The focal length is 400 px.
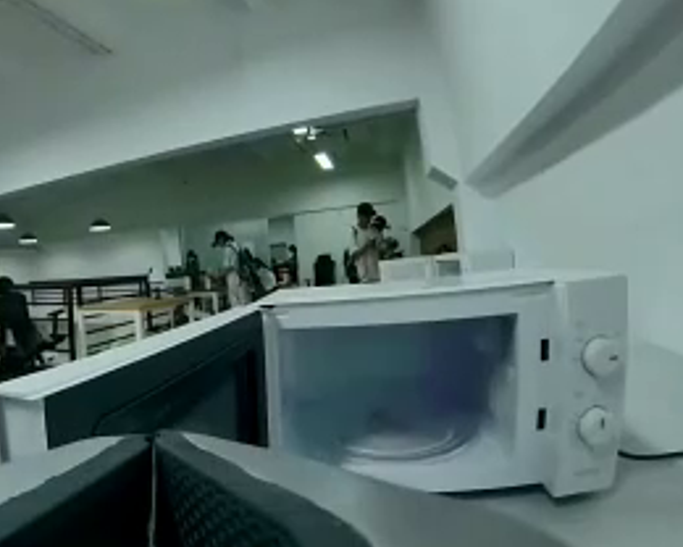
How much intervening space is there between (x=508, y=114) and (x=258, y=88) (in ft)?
6.645

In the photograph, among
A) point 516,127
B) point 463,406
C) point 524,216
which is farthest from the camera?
point 524,216

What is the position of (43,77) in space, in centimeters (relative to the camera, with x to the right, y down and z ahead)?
(-301.4, -216.7, 310.3)

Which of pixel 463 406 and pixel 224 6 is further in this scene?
pixel 224 6

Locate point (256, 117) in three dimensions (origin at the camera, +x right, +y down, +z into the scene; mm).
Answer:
(-605, -1228, 2971)

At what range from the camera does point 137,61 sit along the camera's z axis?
302.3cm

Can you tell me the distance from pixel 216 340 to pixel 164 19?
3.651m

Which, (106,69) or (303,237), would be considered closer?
(106,69)

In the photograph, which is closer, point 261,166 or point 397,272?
point 397,272

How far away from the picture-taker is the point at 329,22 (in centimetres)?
285.1

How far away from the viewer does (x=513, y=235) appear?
2.380 meters

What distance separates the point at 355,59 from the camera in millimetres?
2856

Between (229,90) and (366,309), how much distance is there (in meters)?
3.052

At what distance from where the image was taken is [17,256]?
159.64 inches

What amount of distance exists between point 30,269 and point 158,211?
78.05 inches

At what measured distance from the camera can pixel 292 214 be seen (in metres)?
4.860

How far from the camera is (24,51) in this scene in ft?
8.703

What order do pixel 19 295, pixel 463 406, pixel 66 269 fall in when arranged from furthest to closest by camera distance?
pixel 66 269, pixel 19 295, pixel 463 406

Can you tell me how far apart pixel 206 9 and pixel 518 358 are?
3.536 meters

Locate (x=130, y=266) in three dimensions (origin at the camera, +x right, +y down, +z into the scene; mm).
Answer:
(-2594, -53, 4497)

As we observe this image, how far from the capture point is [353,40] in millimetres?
2847

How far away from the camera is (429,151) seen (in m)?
2.854

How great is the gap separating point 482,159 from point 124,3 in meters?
2.888
